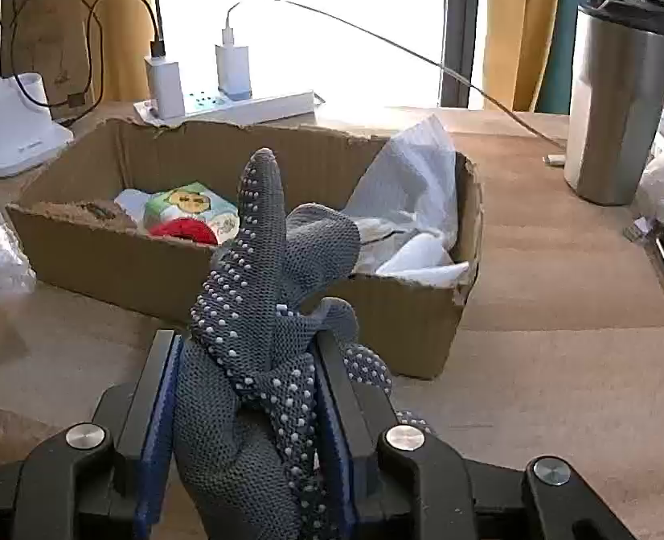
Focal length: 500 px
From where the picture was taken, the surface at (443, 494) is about 3 inches away.
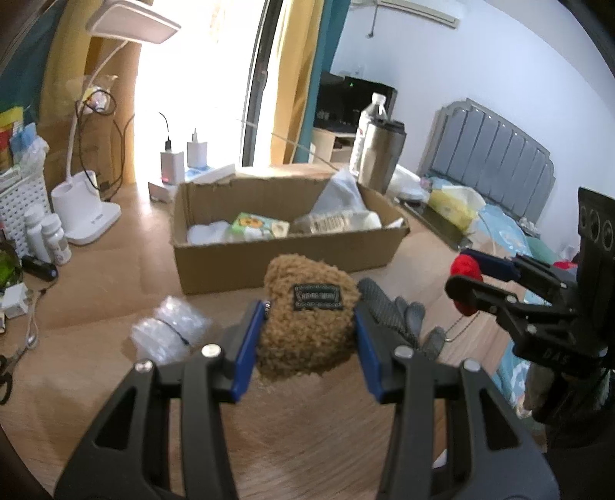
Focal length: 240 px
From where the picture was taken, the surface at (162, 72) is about 32 inches away.
